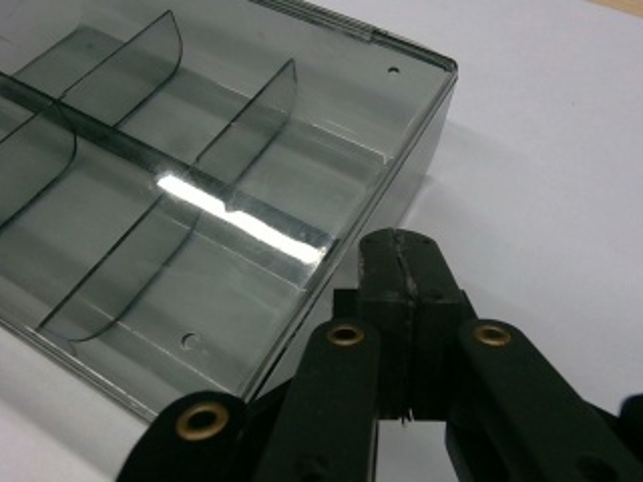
point <605, 378> z distance from camera: 5.1 in
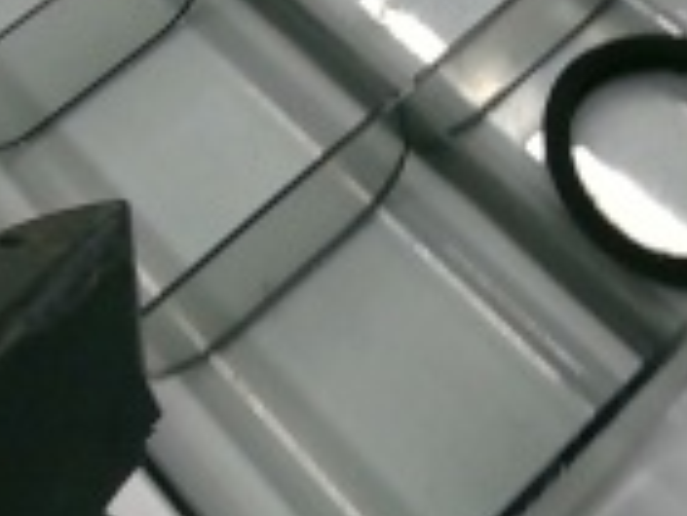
point <587, 104> z distance from camera: 7.3 in
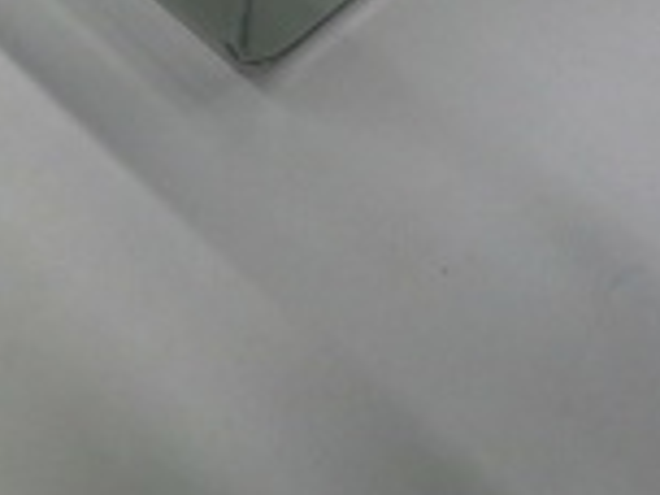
point <293, 327> z distance from camera: 5.6 in
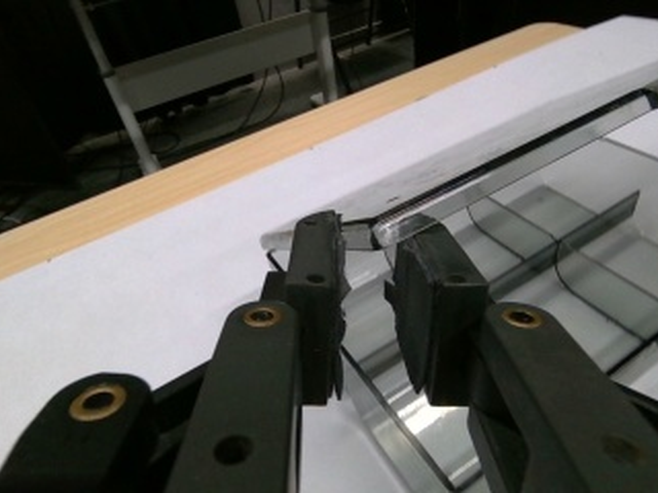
point <295, 97> z distance from camera: 76.8 in
